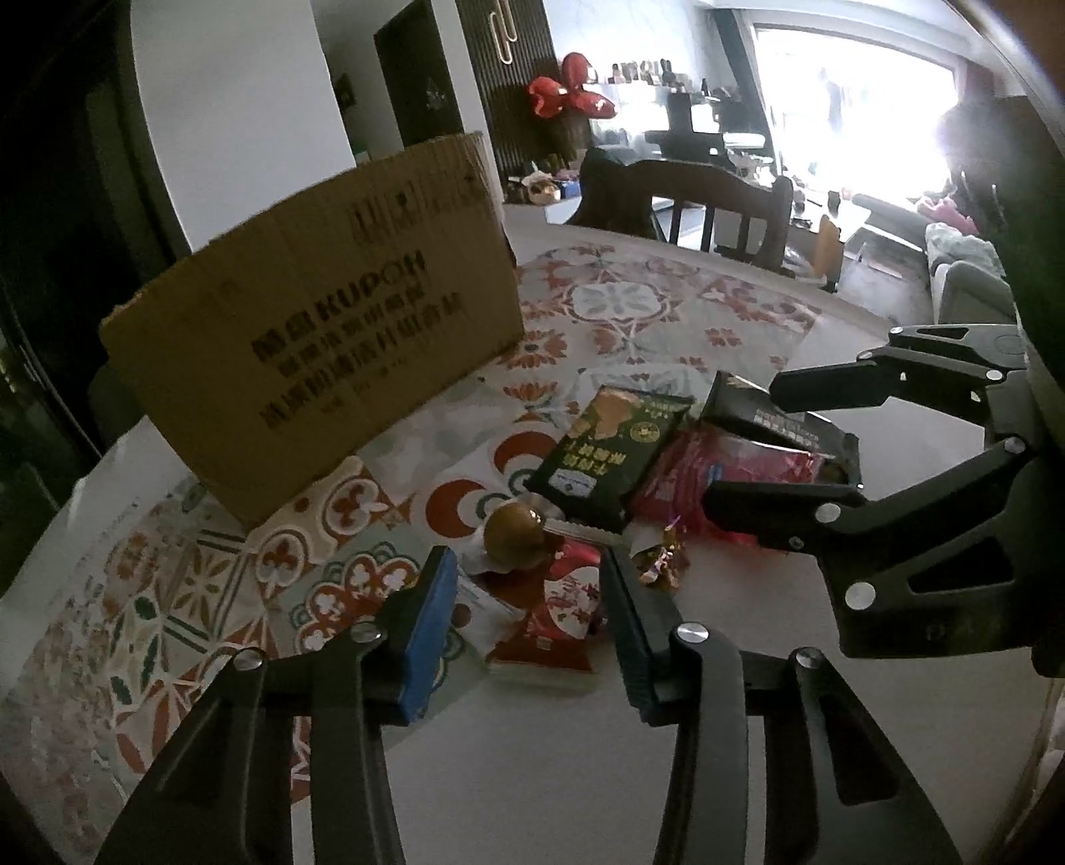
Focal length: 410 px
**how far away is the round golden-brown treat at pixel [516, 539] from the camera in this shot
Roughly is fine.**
16 cm.

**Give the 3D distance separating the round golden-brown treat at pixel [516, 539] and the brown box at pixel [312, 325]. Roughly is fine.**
14 cm.

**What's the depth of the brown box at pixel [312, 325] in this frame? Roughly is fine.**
18 cm.

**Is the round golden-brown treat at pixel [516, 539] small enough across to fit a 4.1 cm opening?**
Yes.

